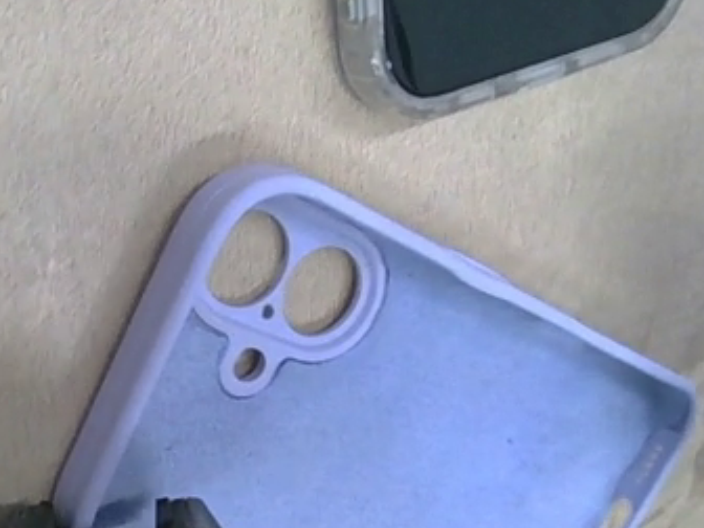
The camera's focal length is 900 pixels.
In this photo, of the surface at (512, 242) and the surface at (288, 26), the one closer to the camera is the surface at (288, 26).
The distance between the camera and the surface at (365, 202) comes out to 16.6 cm.
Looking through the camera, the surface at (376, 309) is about 17.0 cm away.
